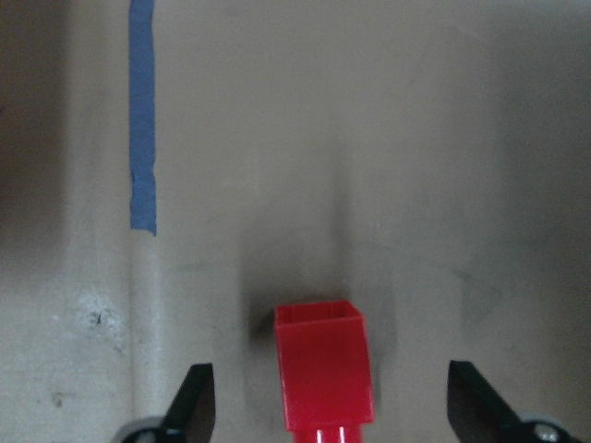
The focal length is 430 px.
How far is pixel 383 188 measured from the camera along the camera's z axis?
0.18 meters

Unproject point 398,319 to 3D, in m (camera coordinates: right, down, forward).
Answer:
(0.041, 0.043, 0.180)

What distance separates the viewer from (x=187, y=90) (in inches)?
6.83

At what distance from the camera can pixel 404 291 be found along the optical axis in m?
0.18

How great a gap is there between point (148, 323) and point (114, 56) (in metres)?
0.11

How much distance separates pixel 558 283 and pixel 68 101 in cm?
21.8

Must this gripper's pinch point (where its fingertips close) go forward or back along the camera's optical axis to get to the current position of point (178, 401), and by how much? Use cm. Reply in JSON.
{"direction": "back", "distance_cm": 3.8}

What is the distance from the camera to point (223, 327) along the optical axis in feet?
0.57

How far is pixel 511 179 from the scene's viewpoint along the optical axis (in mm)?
182

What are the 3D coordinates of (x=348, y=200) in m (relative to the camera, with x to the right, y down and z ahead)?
(0.020, -0.007, 0.178)

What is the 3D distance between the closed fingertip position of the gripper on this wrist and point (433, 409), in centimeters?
5.4

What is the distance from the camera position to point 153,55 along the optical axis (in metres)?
0.17

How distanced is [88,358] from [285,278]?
0.09 meters

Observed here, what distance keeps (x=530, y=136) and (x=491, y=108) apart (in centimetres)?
2.1

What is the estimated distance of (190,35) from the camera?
0.17m

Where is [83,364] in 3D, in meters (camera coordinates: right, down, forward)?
(-0.088, 0.059, 0.171)

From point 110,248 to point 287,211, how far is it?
73 millimetres

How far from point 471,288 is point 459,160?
5.5 centimetres

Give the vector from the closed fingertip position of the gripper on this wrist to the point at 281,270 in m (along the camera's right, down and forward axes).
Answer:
(-0.019, -0.038, 0.017)

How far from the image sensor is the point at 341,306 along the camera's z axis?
167 mm

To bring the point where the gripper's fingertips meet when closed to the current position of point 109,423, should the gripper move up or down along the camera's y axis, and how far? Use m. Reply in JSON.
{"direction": "down", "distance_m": 0.023}

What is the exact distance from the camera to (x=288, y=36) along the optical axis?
176mm
